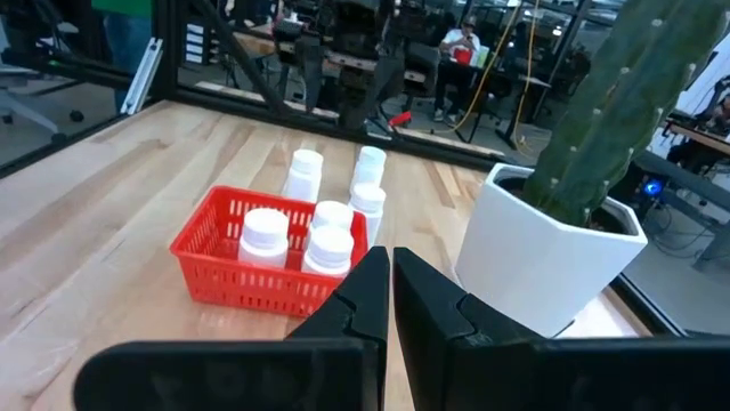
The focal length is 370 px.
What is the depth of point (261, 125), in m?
0.699
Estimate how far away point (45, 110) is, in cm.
236.1
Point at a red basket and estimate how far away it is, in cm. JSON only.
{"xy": [226, 281], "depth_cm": 29.6}
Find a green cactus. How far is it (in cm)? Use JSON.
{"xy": [667, 32], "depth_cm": 24.3}
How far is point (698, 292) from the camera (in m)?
2.423
